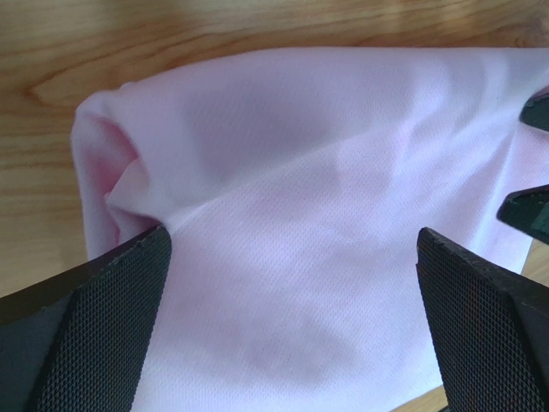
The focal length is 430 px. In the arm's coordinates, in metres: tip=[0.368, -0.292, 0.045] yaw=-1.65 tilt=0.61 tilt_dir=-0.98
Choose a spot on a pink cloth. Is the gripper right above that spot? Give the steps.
Pink cloth: pixel (295, 152)
Where the gripper would land: (261, 201)
Offset right in the picture ~ 0.010 m
Offset up in the picture ~ 0.023 m
Picture right, in the arm's axes = (cos(yaw), sin(yaw)) = (cos(-1.65), sin(-1.65)) = (-0.079, -0.997)
Picture up, in the arm's axes = (-sin(yaw), cos(yaw)) = (0.997, -0.079)
Move = offset right * picture right + offset up * picture up = 0.010 * (-0.079, -0.997) + 0.023 * (0.997, -0.079) = (0.022, -0.012) m
Goal = tip + move = (0.368, -0.292) + (0.022, -0.012) = (0.390, -0.304) m
Distance to move = sqrt(0.022**2 + (-0.012)**2) = 0.025 m
Lined up (within 0.02 m)? 0.025 >= 0.02, so no
